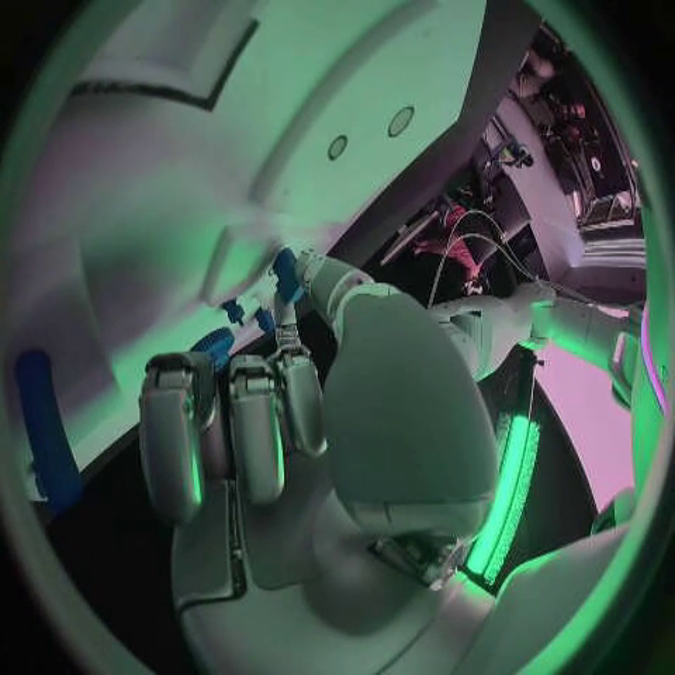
Which is the far one, pixel column 328, row 168 or pixel column 279, row 252?
pixel column 279, row 252
is pixel column 280, row 253 nearer to camera compared to pixel column 416, row 225
Yes or no?
Yes
Which sits in front relative to the camera, pixel column 190, row 317 or pixel column 321, row 155?
That would be pixel column 321, row 155.
Estimate the camera's range to pixel column 293, row 176.
About 7.6cm.
Can you estimate how far pixel column 416, row 225 is from pixel column 280, row 253?
roughly 143.6cm
Tell me how far it is between pixel column 321, row 155 and pixel column 279, row 252.
Around 6.7cm.
